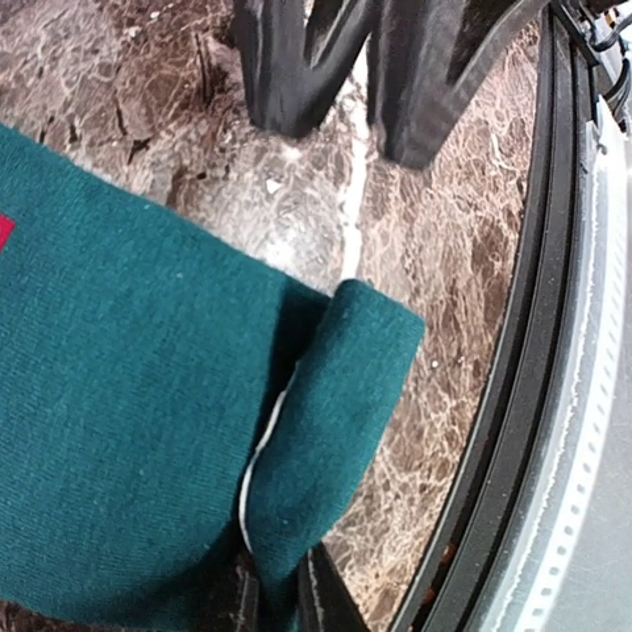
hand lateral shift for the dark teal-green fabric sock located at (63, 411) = 3.8 centimeters to the left
